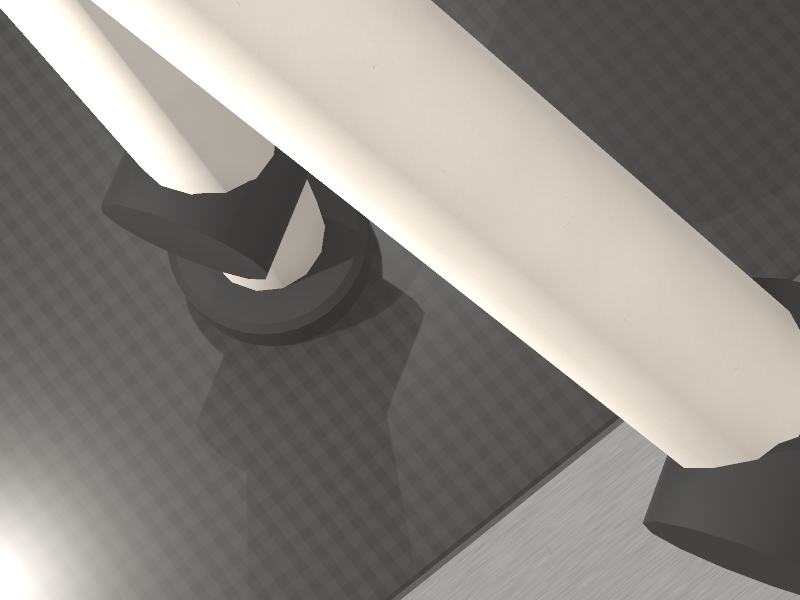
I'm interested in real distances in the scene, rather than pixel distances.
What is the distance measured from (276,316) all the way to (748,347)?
37.5 cm

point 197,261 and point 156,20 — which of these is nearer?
point 156,20

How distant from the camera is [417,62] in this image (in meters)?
0.467

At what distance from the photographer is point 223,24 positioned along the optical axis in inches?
17.71

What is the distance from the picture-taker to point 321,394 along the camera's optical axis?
0.887 metres

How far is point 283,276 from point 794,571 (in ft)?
1.195

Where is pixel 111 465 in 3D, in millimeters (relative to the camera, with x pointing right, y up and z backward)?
(-136, -78, -887)

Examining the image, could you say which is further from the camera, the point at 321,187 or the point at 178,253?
the point at 321,187

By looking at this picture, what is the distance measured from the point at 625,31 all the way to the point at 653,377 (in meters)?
0.433

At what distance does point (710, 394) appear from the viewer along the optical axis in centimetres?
51.7

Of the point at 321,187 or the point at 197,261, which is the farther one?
the point at 321,187

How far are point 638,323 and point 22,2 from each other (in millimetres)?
200

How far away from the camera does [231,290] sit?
86.5 cm

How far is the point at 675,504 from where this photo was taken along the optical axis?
0.541 m

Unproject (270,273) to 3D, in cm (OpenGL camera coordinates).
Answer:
(-5.7, 1.2, -83.6)

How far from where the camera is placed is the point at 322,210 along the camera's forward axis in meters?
0.871

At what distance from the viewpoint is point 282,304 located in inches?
33.94

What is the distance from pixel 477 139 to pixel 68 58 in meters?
0.168

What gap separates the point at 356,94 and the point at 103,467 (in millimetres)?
462

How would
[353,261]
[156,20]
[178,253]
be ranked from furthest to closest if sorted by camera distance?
[353,261] > [178,253] > [156,20]

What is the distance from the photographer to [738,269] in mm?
530

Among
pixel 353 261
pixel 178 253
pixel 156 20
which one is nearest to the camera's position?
pixel 156 20

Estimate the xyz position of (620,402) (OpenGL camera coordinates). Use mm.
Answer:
(61, -28, -524)
